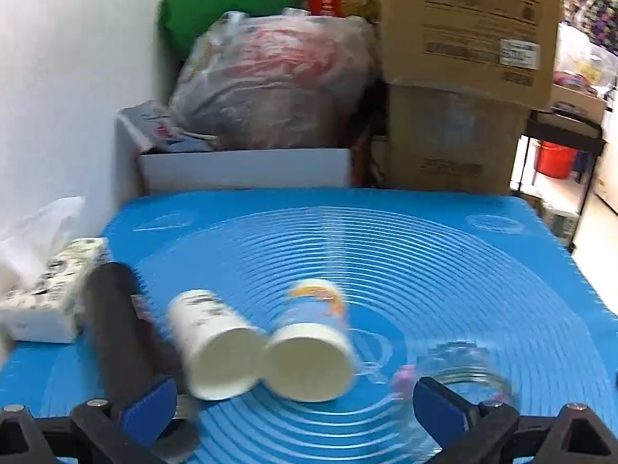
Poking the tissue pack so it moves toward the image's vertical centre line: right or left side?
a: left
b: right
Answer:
a
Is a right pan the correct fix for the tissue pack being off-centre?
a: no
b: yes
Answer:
a
